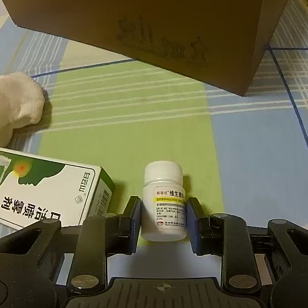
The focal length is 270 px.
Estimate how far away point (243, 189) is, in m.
0.180
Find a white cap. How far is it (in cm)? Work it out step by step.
Pixel: (163, 171)
Edges: (144, 172), (182, 173)
Apparent size = sqrt((182 - 144)^2 + (173 - 172)^2) = 38 px
True size ≈ 2.1 cm
Depth = focal length * true size / apparent size = 270 * 2.1 / 38 = 14.9 cm
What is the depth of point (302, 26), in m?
0.266
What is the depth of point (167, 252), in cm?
16.3
